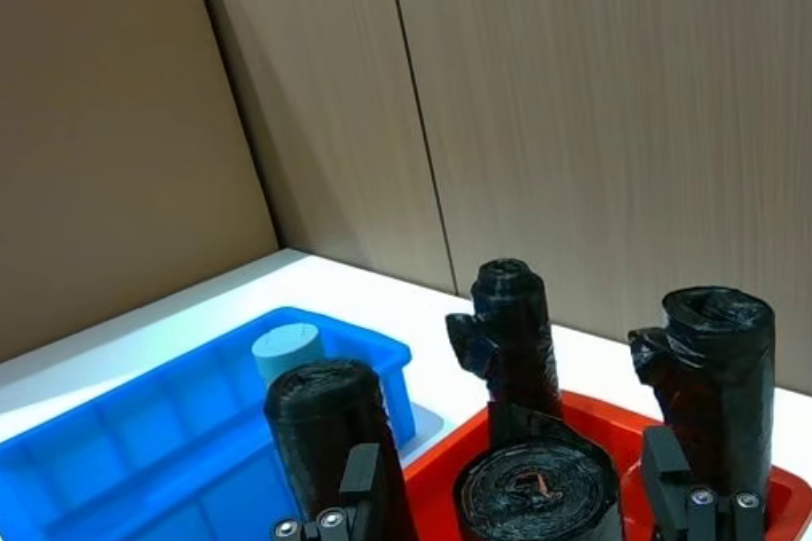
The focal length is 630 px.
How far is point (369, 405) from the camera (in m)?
0.244
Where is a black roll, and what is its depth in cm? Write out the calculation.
Pixel: (503, 344)
Endpoints: (453, 348), (550, 335)
Span in pixels = √((550 − 453)² + (348 − 335)²) = 98 px
Physical span ≈ 5.2 cm
Depth = focal length × physical span / span in pixels = 630 × 5.2 / 98 = 33.4 cm
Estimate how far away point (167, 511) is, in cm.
33.9
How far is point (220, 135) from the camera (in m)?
0.882
